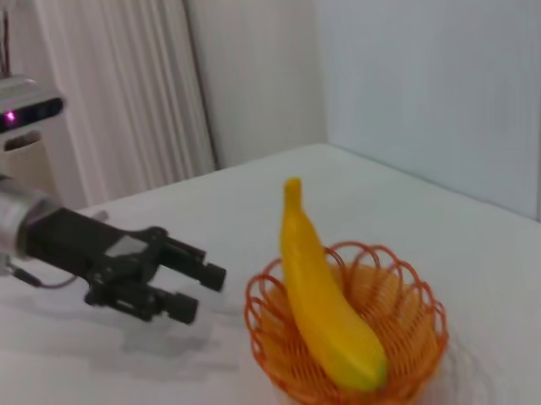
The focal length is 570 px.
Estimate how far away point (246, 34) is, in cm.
120.7
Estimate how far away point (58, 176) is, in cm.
177.2
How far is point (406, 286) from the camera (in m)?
0.410
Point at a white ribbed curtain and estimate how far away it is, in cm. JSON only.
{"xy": [113, 73], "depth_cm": 151.6}
